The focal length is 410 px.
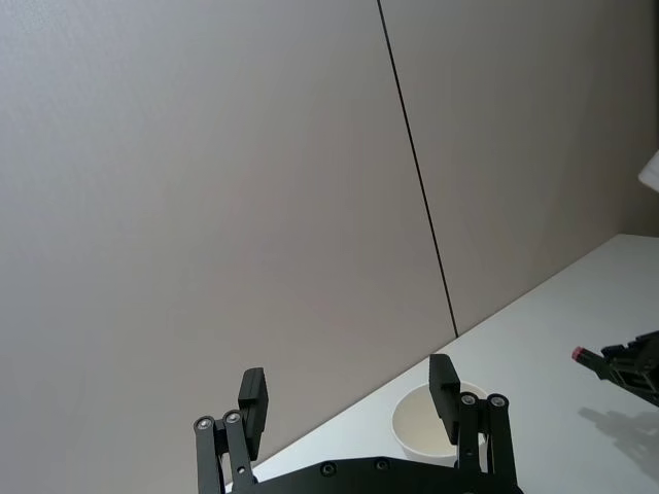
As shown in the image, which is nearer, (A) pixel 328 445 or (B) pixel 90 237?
(B) pixel 90 237

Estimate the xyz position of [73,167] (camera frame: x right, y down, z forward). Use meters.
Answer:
(-0.252, -0.081, 0.398)

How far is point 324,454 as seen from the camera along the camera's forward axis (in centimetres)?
50.5

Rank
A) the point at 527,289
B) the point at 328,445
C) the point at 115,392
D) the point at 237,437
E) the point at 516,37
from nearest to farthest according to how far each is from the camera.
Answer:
the point at 237,437 < the point at 115,392 < the point at 328,445 < the point at 516,37 < the point at 527,289

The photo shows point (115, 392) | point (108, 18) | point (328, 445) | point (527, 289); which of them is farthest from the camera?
point (527, 289)

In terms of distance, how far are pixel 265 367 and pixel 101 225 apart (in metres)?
0.262

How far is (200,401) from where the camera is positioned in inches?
19.66

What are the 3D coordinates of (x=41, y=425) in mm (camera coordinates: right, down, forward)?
(-303, 187, 423)

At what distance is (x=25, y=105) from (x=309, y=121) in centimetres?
28.8

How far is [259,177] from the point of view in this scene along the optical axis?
483 mm

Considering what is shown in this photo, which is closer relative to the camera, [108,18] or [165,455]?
[108,18]

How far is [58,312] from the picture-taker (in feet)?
1.354

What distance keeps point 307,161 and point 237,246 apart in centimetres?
13.7

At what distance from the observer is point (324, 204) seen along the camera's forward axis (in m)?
0.527

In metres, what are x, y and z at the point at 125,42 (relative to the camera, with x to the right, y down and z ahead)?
(-0.202, -0.205, 0.399)

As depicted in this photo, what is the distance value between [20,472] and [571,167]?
2.988ft

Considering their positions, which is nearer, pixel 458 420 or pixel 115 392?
pixel 458 420

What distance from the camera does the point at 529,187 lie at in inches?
27.18

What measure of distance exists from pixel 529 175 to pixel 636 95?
0.321m

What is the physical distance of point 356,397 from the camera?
602 millimetres

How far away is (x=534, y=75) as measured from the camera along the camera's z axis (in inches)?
25.67

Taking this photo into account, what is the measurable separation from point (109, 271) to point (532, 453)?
0.480m

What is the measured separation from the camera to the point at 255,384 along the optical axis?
0.163m
